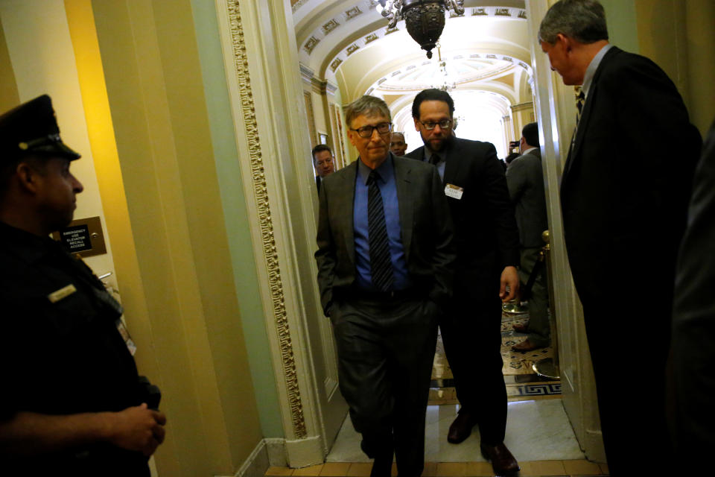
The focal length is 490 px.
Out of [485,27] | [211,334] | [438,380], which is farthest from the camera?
[485,27]

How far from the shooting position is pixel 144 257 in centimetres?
200

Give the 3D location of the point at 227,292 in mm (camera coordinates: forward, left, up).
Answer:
(2449, 653, -271)

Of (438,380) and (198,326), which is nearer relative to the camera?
(198,326)

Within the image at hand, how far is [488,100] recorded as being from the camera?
20719 mm

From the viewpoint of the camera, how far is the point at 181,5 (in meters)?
2.28

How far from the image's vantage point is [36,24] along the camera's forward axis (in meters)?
1.81

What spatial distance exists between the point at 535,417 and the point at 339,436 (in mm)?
1142

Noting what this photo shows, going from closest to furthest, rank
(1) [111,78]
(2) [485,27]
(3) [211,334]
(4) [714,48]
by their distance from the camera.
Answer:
(4) [714,48] → (1) [111,78] → (3) [211,334] → (2) [485,27]

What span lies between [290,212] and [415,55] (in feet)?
32.3

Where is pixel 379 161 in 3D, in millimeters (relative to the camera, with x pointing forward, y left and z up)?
(2080, -94, 329)

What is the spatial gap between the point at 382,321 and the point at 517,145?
18.2 feet

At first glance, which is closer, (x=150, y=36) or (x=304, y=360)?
(x=150, y=36)

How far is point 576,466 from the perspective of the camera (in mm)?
2328

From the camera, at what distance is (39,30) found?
182cm

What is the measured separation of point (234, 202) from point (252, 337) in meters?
0.72

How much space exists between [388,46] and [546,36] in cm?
950

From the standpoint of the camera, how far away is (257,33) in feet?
7.80

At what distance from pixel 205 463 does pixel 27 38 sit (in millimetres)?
1939

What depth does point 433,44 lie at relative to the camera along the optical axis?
14.4 feet

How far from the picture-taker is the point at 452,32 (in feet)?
34.6

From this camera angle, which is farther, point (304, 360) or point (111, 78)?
point (304, 360)

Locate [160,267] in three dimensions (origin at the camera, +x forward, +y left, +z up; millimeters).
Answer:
(2109, 853, -124)
